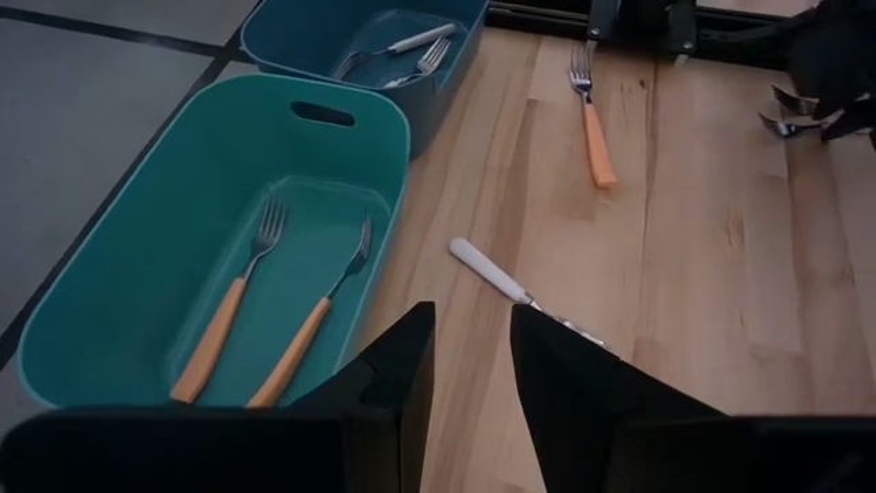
**Q: how far are the fingertips from the teal bin @ (293, 138)? Answer in centimeters. Just the number.**
36.2

